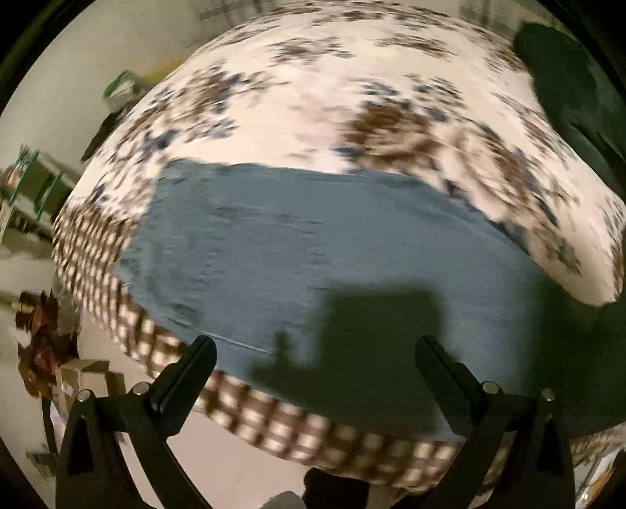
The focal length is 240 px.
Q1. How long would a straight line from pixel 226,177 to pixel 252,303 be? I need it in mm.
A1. Around 150 mm

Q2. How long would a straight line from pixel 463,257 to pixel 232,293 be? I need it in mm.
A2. Around 238 mm

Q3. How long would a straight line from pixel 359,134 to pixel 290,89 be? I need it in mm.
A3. Around 170 mm

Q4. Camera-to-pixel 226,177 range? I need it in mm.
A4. Around 251 mm

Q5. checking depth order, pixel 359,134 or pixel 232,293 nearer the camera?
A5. Pixel 232,293

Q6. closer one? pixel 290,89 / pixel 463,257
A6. Pixel 463,257

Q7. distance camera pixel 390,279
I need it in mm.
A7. Around 214 mm

